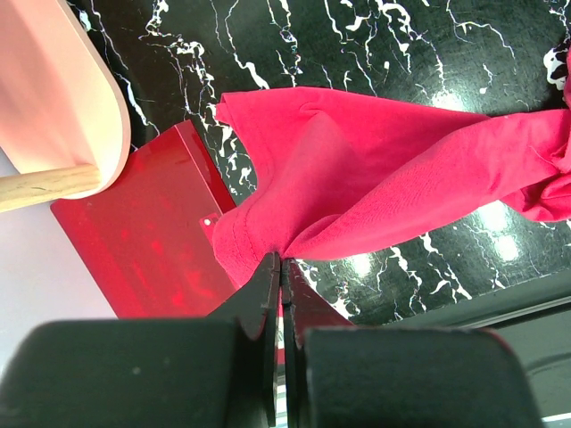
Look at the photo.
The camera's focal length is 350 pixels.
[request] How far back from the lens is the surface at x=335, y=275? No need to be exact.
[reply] Maybe 40 centimetres.
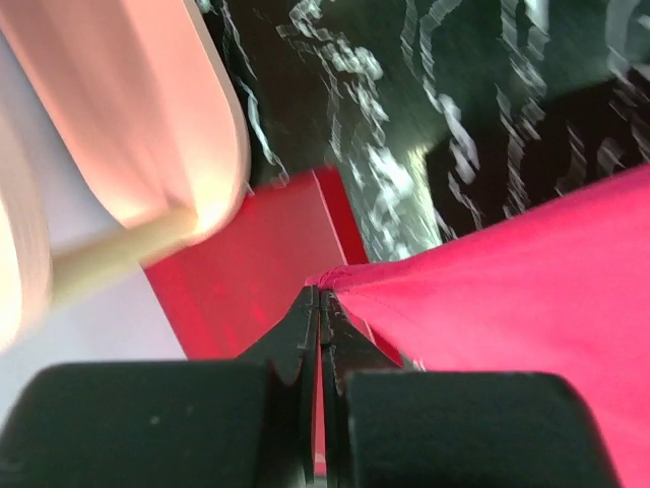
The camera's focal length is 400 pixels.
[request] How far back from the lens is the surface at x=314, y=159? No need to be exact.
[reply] Maybe 31 centimetres.
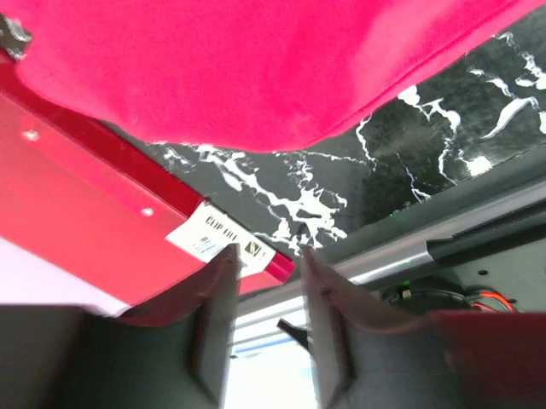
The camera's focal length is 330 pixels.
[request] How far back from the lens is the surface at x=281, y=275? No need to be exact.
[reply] Maybe 27 centimetres.
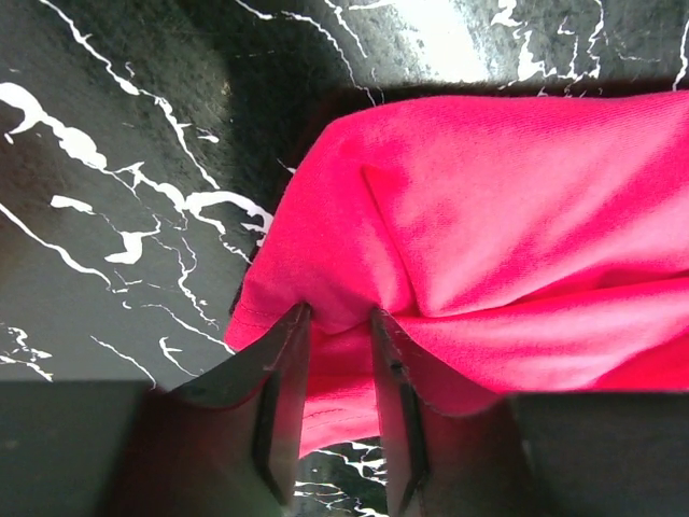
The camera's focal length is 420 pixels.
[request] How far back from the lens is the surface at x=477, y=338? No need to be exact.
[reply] Maybe 15 centimetres.
